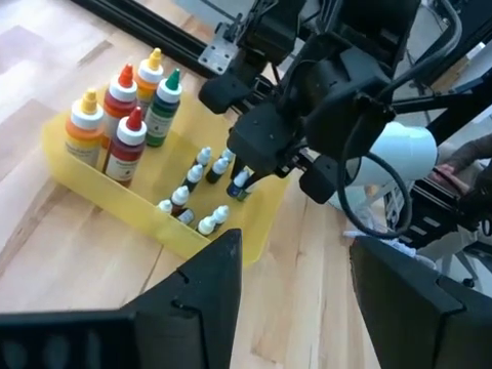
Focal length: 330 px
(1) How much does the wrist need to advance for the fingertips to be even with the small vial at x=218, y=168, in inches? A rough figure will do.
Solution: 13
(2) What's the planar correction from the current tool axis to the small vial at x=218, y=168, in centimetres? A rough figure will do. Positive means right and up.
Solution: [-8, -7]
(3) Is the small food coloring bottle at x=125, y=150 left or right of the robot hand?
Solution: left
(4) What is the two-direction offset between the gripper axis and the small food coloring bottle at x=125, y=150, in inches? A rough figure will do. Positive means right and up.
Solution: [-6, -1]
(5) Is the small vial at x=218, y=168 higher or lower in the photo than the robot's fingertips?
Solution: higher
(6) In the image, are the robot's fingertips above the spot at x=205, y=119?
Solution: no
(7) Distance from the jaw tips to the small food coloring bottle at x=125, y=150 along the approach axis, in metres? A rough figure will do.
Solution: 0.24
